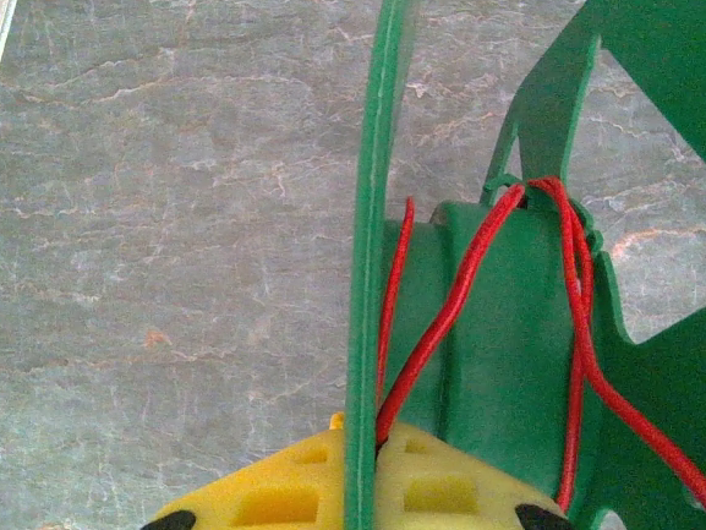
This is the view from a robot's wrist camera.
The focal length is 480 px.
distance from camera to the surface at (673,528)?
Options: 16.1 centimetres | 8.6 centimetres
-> 8.6 centimetres
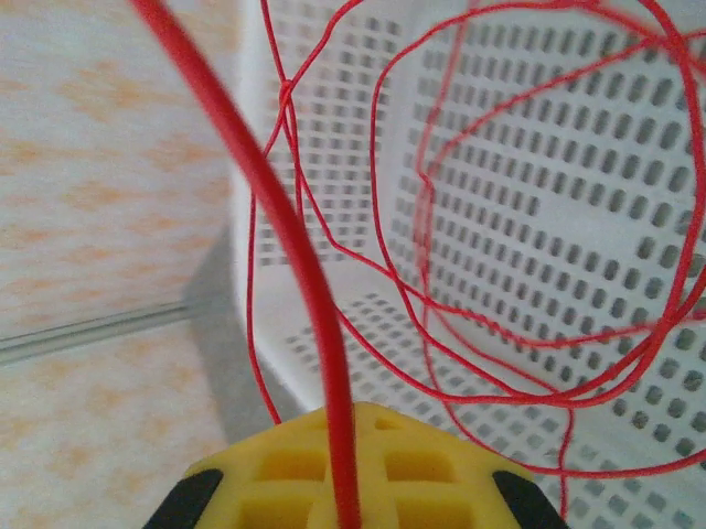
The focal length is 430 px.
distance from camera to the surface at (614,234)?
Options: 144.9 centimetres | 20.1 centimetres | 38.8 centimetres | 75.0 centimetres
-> 20.1 centimetres
